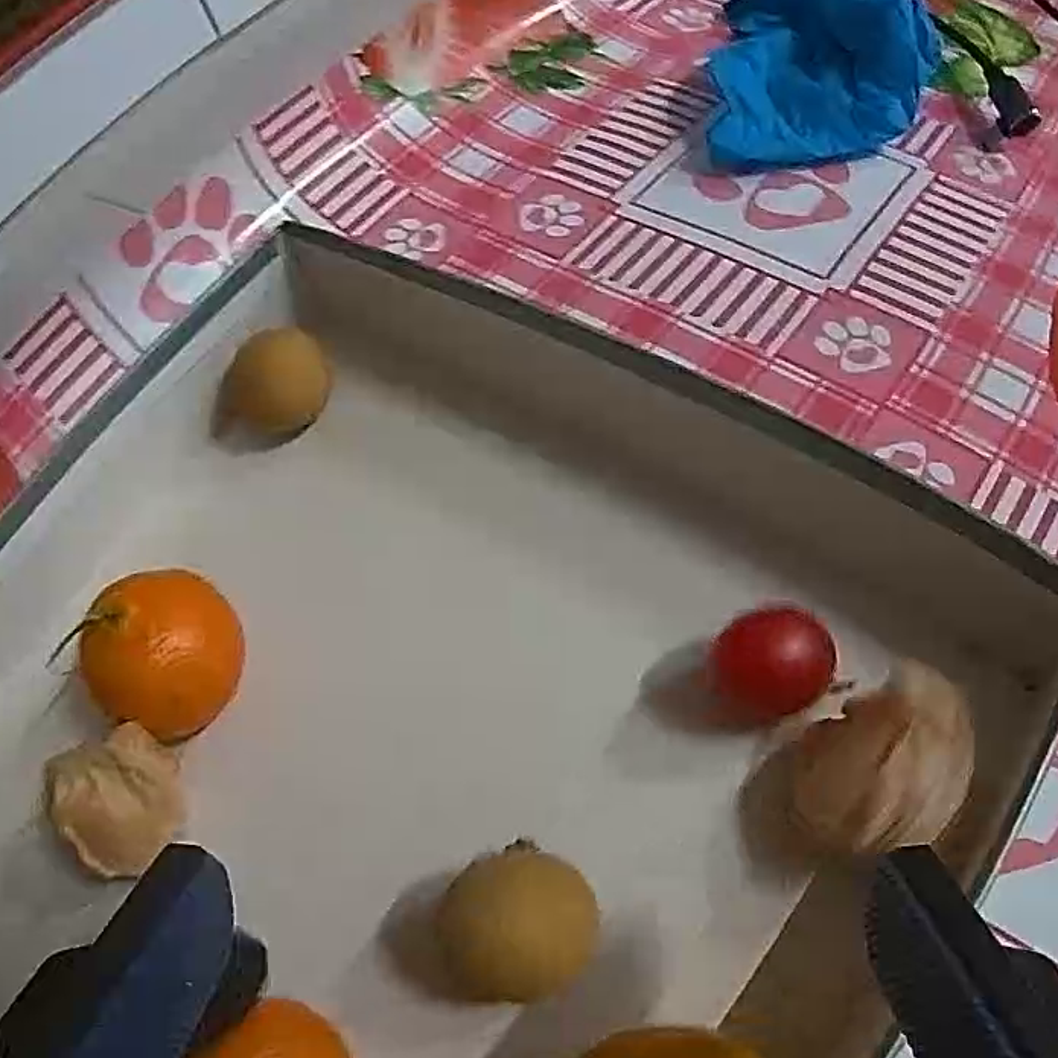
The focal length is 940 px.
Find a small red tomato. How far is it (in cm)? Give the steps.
Location: (777, 656)
Edges: (717, 689), (828, 633)
Size in pixels = √((828 - 717)² + (689 - 633)²) = 124 px
Real size ≈ 2.3 cm
Depth = focal length × real size / size in pixels = 940 × 2.3 / 124 = 17.4 cm
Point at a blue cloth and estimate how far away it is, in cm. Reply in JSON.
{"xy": [827, 60], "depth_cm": 25.5}
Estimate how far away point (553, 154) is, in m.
0.267
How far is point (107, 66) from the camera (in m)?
1.191
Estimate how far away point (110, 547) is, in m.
0.220
